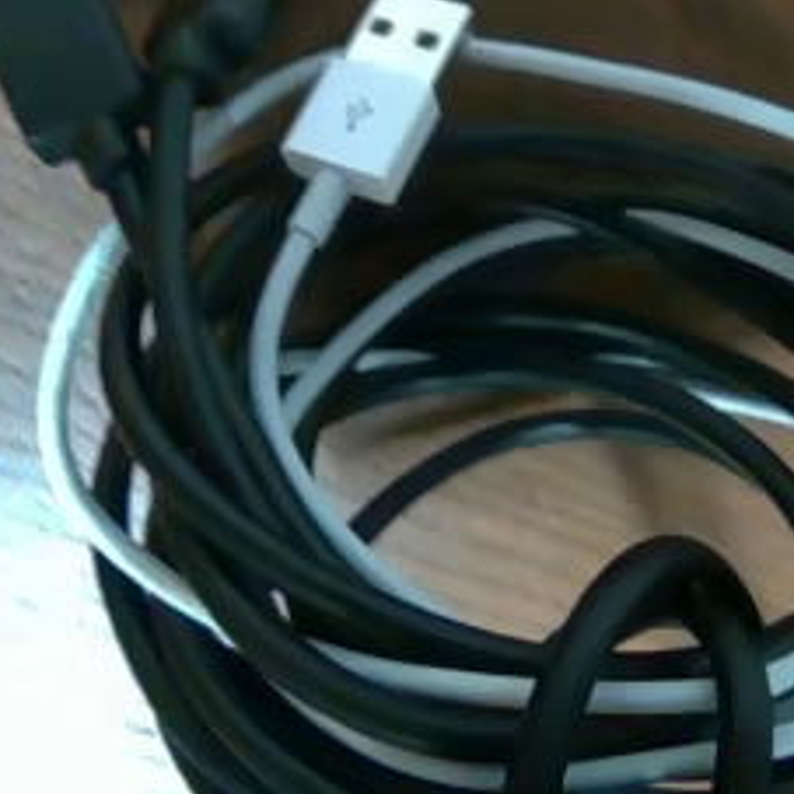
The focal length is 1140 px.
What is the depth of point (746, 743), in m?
0.10
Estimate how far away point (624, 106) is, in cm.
16.4
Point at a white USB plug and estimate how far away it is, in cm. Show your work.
Position in the image: (362, 127)
Opposite edges: (330, 63), (439, 118)
Size in the image = √((439 - 330)² + (118 - 63)²) = 122 px
True size ≈ 1.4 cm
Distance = focal length × true size / size in the image = 1140 × 1.4 / 122 = 13.1 cm
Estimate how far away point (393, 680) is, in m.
0.11
